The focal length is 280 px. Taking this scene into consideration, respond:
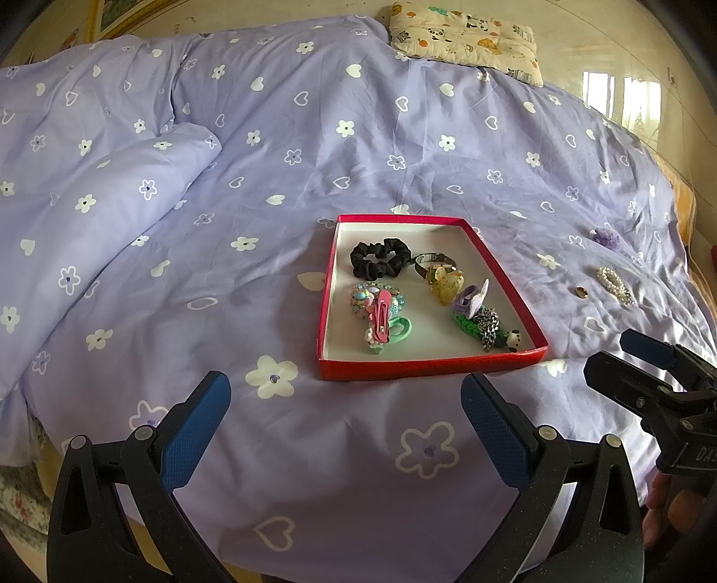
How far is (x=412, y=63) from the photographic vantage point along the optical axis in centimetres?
47.7

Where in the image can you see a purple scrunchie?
(606, 236)

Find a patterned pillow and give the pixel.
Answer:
(466, 38)

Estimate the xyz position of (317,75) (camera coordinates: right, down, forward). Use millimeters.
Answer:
(-67, -513, 495)

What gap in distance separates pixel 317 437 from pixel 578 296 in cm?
38.9

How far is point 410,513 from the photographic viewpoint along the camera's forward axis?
12.6 cm

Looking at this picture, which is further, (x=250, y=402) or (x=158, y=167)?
(x=158, y=167)

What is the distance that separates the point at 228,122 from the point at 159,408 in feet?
2.281

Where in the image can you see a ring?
(581, 292)

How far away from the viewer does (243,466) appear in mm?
156

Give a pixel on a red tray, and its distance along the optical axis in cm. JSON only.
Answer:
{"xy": [429, 366], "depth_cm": 20.7}

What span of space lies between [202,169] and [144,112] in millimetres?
317

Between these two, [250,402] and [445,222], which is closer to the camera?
[250,402]

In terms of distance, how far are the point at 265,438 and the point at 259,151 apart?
635 millimetres

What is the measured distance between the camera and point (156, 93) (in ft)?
1.640

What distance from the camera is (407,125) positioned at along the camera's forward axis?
0.534 metres

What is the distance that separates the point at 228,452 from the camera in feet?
0.535

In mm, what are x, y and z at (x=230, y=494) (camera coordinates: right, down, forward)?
(-78, 135, 139)

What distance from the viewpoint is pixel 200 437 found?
0.245ft

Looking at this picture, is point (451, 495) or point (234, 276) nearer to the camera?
point (451, 495)

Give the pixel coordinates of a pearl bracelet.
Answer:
(614, 283)

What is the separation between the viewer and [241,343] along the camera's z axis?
0.246 metres

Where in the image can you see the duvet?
[103,210]
